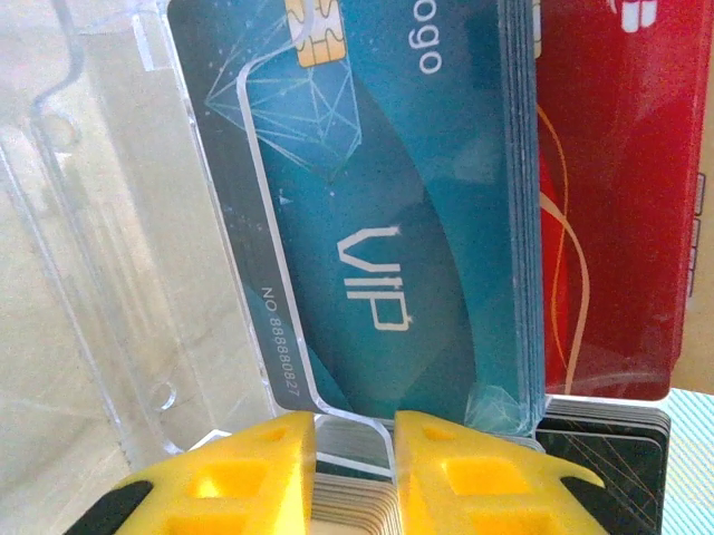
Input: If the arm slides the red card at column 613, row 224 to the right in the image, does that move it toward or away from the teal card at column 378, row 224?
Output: Away from
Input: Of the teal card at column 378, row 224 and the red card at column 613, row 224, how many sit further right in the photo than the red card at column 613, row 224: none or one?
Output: None
